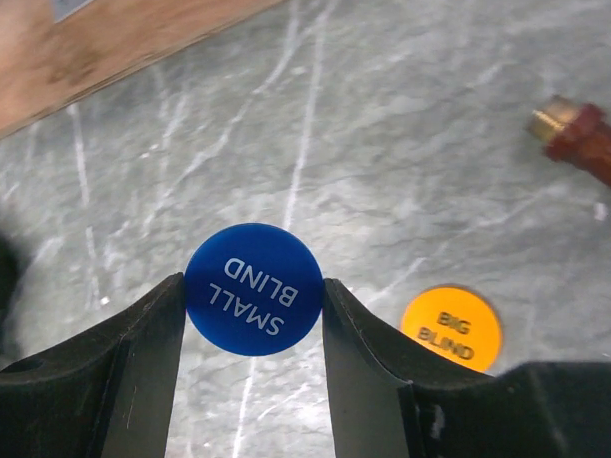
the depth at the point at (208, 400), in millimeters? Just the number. 301
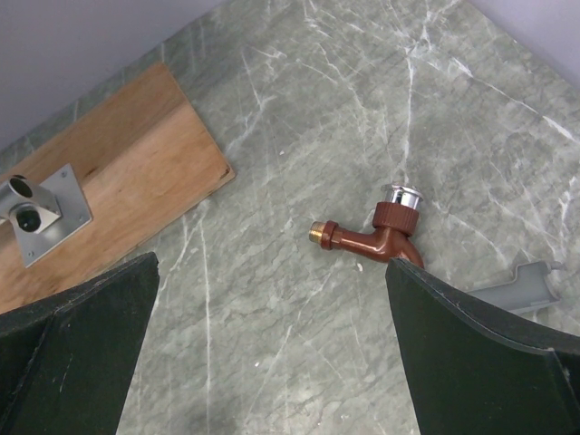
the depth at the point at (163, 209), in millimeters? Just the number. 437
